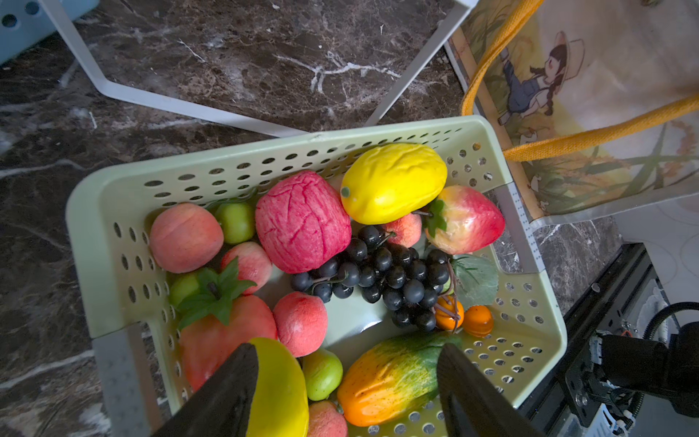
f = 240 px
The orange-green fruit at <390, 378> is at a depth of 17.9 cm.
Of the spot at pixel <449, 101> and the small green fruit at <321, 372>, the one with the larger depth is the spot at pixel <449, 101>.
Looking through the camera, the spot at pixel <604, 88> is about 24.0 cm away.
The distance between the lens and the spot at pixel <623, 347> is 32.6 cm.
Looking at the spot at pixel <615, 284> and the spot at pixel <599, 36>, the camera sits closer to the spot at pixel <599, 36>.
